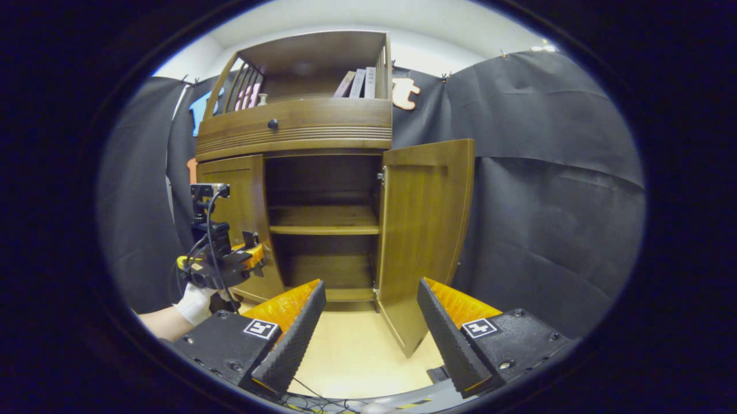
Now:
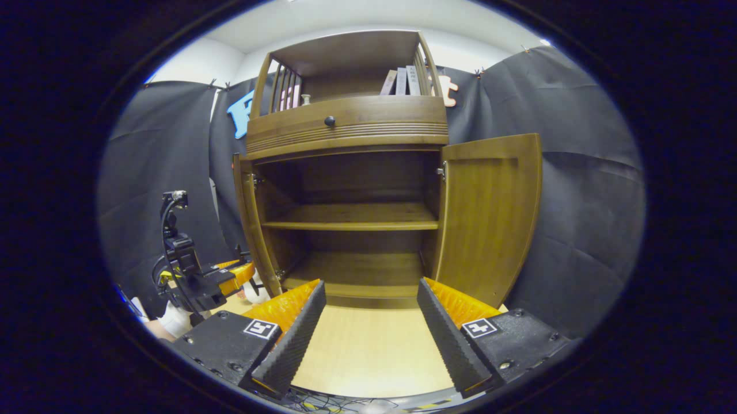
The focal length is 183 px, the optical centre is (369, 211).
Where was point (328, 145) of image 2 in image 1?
[270, 148]
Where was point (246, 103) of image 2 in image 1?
[207, 101]
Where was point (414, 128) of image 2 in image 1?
[356, 132]
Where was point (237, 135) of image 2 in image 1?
[194, 133]
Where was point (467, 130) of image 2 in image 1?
[423, 134]
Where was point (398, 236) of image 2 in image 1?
[345, 239]
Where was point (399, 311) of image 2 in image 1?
[348, 314]
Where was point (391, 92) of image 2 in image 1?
[345, 94]
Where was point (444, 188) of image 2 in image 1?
[383, 193]
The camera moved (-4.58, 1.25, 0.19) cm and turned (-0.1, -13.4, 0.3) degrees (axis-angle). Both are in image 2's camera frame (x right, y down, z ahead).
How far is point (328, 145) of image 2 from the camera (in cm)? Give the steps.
In image 1: (270, 148)
Lens distortion: too large to triangulate
Estimated depth ≈ 41.5 cm
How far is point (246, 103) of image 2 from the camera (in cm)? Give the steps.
In image 1: (207, 101)
Lens distortion: too large to triangulate
Estimated depth ≈ 72.7 cm
